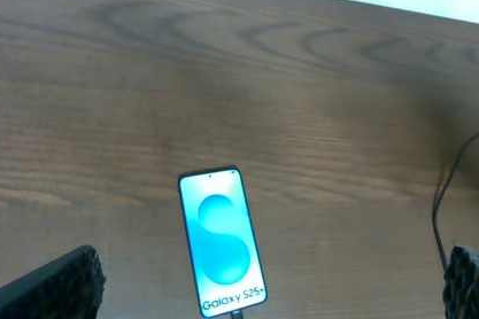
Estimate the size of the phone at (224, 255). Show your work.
True size ≈ 15.9 cm
Edge pixels: (209, 170), (234, 308)
Size in pixels = √((234 - 209)² + (308 - 170)²) = 140 px
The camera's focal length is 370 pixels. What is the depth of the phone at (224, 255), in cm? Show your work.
Depth = focal length · true size / size in pixels = 370 · 15.9 / 140 = 42.0 cm
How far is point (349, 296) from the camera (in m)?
0.456
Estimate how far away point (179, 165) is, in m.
0.452
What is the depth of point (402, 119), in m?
0.586
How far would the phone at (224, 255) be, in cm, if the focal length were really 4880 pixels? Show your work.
Depth = focal length · true size / size in pixels = 4880 · 15.9 / 140 = 554.2 cm
